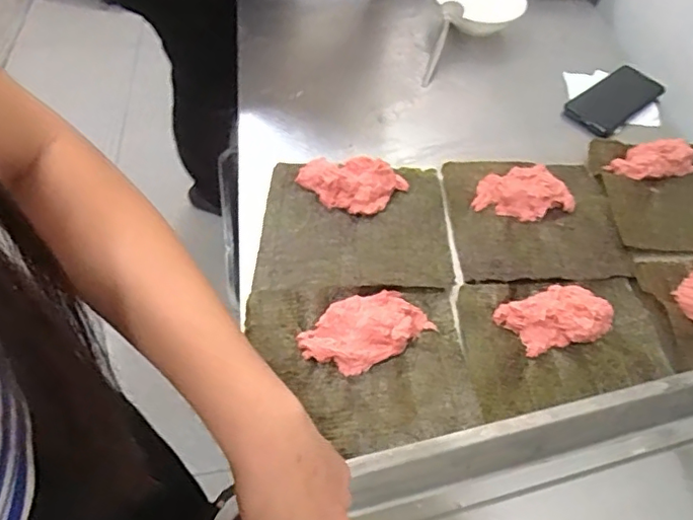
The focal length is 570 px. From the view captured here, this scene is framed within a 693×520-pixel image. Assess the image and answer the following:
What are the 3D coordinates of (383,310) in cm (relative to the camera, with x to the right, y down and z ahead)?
(3.5, 4.7, 53.2)

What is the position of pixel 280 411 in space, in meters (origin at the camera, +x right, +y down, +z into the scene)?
(-0.037, 0.086, 0.336)

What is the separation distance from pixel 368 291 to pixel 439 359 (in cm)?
9.4

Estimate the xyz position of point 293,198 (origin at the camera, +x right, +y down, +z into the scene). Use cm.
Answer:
(-5.7, -6.9, 65.1)

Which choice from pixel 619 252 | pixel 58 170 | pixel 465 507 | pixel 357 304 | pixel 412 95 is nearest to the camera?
pixel 58 170

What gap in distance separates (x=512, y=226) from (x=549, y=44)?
0.408 meters

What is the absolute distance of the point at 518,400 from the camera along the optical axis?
500 mm

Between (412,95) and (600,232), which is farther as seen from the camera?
(412,95)

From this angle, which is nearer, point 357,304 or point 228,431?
point 228,431

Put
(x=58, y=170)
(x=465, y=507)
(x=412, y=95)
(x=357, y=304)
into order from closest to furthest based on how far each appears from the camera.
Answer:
(x=58, y=170) → (x=465, y=507) → (x=357, y=304) → (x=412, y=95)

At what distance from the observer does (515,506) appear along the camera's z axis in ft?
1.497

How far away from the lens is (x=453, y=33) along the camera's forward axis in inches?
34.30

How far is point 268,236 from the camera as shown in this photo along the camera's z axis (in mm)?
620

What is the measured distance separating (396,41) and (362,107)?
158mm

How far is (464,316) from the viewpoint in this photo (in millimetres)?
557

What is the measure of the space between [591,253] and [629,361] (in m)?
0.129

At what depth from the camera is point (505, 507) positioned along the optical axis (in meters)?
0.456

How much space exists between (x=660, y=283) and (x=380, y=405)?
12.93 inches

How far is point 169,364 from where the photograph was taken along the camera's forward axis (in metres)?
0.342

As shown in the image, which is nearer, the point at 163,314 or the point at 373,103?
the point at 163,314

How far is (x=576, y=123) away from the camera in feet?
2.428

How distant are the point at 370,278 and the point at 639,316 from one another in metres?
0.277

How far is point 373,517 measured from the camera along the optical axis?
448 millimetres
